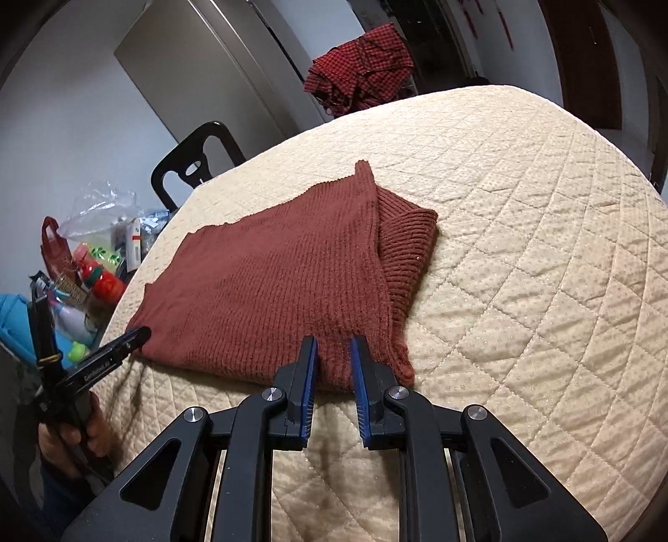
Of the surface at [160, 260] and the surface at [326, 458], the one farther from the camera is the surface at [160, 260].
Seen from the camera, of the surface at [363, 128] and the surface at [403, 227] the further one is the surface at [363, 128].
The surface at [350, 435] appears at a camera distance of 109 mm.
